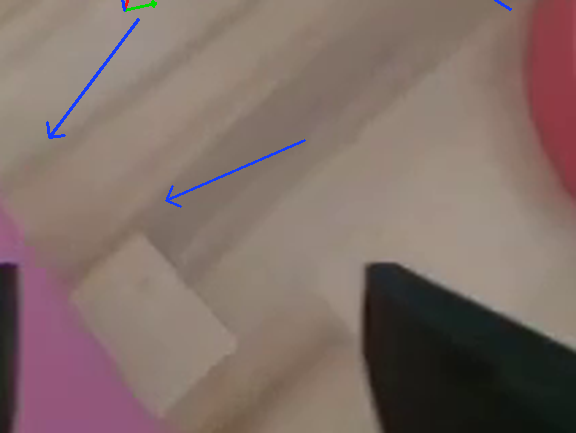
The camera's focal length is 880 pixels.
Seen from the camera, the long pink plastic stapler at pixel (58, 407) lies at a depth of 17.4 cm.
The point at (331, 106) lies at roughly 26.7 cm from the camera.
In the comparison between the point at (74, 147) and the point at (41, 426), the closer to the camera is the point at (41, 426).
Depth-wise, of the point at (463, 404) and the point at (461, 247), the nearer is the point at (463, 404).
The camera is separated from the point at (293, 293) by 25.6 cm.
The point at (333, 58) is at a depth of 27.0 cm.
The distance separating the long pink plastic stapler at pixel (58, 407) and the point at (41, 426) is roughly 0.5 cm.
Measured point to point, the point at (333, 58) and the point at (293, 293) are 7.2 cm apart.
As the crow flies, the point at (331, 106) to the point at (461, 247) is 5.6 cm.
